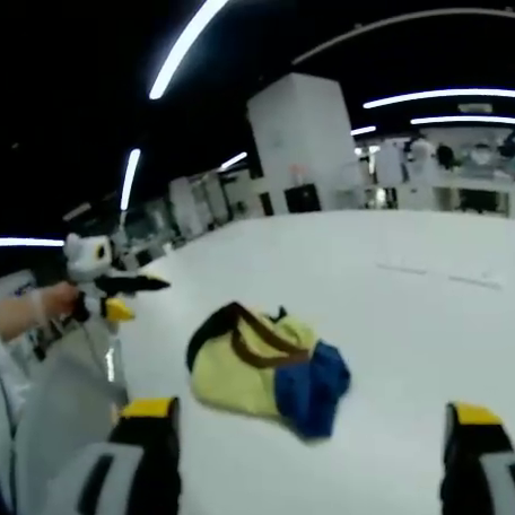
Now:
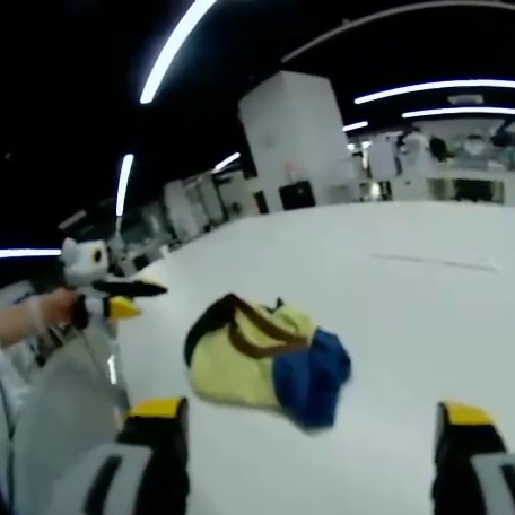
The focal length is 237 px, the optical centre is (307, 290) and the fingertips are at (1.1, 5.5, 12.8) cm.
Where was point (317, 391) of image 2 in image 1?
[317, 403]
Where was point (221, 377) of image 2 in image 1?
[223, 385]
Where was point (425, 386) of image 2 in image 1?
[423, 399]
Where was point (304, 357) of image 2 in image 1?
[305, 369]
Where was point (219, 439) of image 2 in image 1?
[219, 445]
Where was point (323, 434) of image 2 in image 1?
[320, 444]
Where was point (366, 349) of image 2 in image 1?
[366, 362]
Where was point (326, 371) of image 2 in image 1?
[327, 383]
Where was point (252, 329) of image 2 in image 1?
[255, 339]
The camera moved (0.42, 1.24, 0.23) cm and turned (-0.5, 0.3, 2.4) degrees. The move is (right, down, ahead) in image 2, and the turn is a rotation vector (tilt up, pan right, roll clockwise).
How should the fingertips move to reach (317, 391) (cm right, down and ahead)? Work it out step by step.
Same point in image 1: (317, 403)
Lens distortion: small
Without the rotation = (317, 403) rotated by (0.5, -0.3, -2.4) degrees = (320, 400)
Disparity in y = 400 - 391 = 9 px, too small to triangulate
Estimated depth ~ 22.5 cm
Right of the camera ~ 1.1 cm
Down from the camera ~ 10.2 cm
From the fingertips = (right, down, depth) - fingertips = (1.1, 10.2, 22.5) - (1.1, 5.5, 12.8) = (0.0, 4.7, 9.7) cm
Between the fingers? no
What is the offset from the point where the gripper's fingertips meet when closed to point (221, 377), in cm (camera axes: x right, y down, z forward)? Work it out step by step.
Same point in image 1: (223, 385)
Lens distortion: too large to triangulate
Estimated depth ~ 27.2 cm
Right of the camera ~ -10.8 cm
Down from the camera ~ 11.0 cm
From the fingertips = (right, down, depth) - fingertips = (-10.8, 11.0, 27.2) - (1.1, 5.5, 12.8) = (-11.9, 5.5, 14.4) cm
Between the fingers? no
